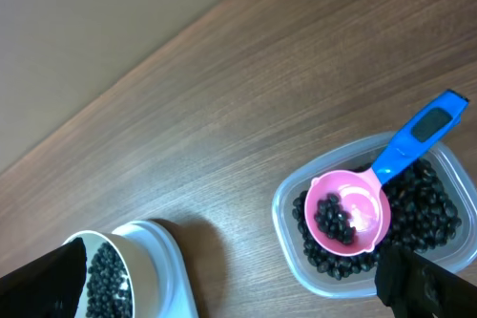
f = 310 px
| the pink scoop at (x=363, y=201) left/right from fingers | 4.5 inches to the right. |
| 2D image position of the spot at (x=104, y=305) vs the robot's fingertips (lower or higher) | Lower. |
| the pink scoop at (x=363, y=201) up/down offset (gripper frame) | 3.6 inches down. |
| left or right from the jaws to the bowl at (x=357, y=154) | Right. |
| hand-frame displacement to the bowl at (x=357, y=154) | 4.1 inches to the right / 1.9 inches down / 6.7 inches forward. |
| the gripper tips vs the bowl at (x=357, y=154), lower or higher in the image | Lower. |
